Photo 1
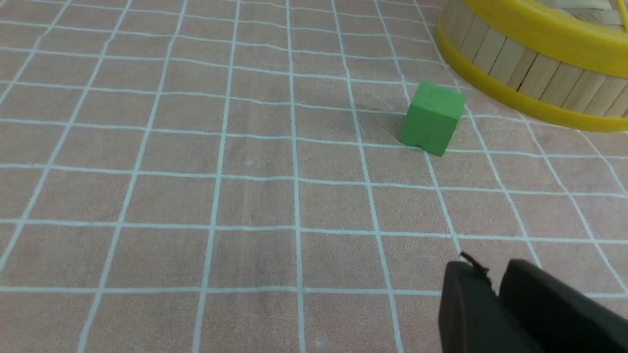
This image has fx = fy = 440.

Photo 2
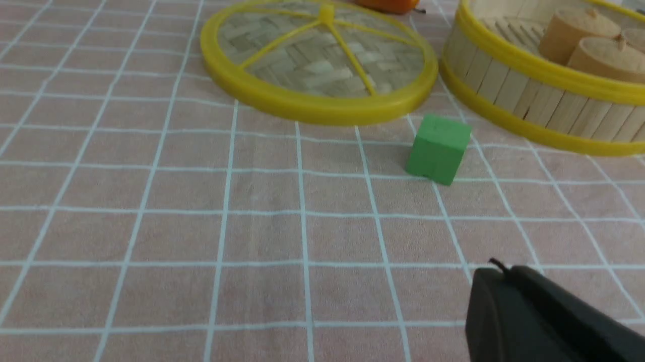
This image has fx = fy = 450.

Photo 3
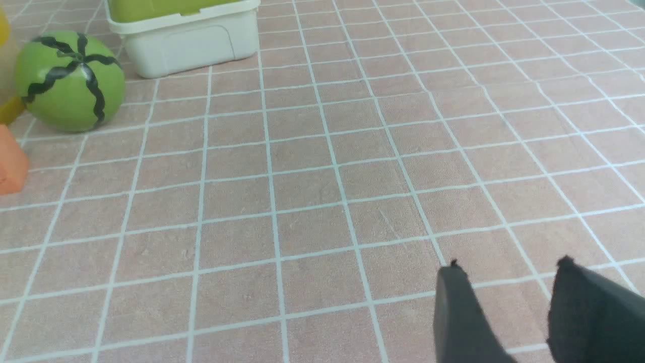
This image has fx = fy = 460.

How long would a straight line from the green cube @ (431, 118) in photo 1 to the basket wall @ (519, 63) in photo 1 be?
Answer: ~114mm
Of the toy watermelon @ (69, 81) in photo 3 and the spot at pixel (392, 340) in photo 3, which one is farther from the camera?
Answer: the toy watermelon @ (69, 81) in photo 3
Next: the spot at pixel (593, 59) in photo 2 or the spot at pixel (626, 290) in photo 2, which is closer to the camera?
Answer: the spot at pixel (626, 290) in photo 2
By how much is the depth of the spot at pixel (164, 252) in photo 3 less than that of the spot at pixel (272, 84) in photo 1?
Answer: 77mm
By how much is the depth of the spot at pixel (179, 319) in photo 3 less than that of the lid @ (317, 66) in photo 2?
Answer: 142mm
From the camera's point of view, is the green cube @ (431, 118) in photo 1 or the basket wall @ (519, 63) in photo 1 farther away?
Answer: the basket wall
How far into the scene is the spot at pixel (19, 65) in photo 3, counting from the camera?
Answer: ~331mm
